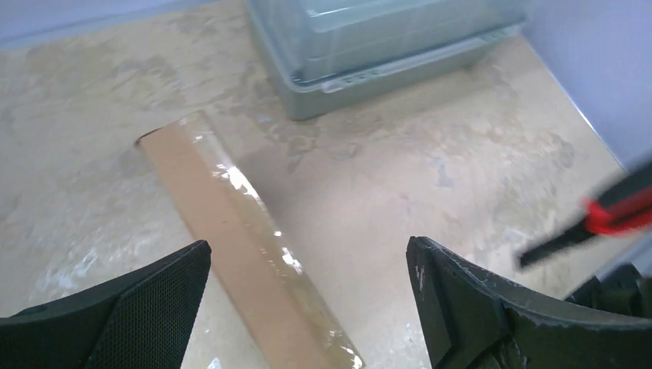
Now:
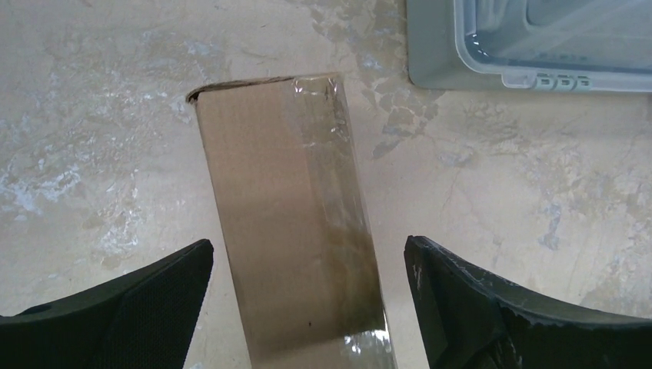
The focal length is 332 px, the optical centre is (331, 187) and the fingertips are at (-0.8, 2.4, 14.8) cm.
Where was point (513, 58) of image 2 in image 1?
[324, 76]
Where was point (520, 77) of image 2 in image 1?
[332, 85]
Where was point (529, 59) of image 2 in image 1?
[333, 73]
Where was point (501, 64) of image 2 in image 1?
[318, 83]
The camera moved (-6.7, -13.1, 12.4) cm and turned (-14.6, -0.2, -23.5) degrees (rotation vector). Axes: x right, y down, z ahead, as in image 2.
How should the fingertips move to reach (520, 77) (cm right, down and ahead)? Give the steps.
Match in image 1: (332, 85)
Lens distortion: small
Corrected for the turn = (332, 85) rotated by (14.6, 0.2, 23.5) degrees = (397, -5)
Disparity in x = 397 - 520 = -123 px
Pixels from centre = 397 - 331 = 66 px
Depth = (focal length * move right - pixels from centre * move ahead) / disparity = (332 * (-6.7) - 66 * 12.4) / (-123) = (-2224.4 - 818.4) / (-123) = -3042.8 / (-123) = 24.7 cm
Right of the camera ~ 14.3 cm
Down from the camera ~ -8.3 cm
Offset = (right, down, depth) - fingertips = (14.3, -8.3, 24.7) - (-0.8, 2.4, 14.8) = (15.1, -10.7, 9.9) cm
Would closing now pinch that exact spot? no
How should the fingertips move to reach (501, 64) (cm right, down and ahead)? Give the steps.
Match in image 1: (318, 83)
Lens distortion: small
Corrected for the turn = (318, 83) rotated by (14.6, 0.2, 23.5) degrees = (384, -14)
Disparity in x = 384 - 501 = -117 px
Pixels from centre = 384 - 331 = 53 px
Depth = (focal length * move right - pixels from centre * move ahead) / disparity = (332 * (-6.7) - 53 * 12.4) / (-117) = (-2224.4 - 657.2) / (-117) = -2881.6 / (-117) = 24.6 cm
Right of the camera ~ 12.8 cm
Down from the camera ~ -9.2 cm
Offset = (right, down, depth) - fingertips = (12.8, -9.2, 24.6) - (-0.8, 2.4, 14.8) = (13.6, -11.6, 9.8) cm
Would closing now pinch that exact spot? no
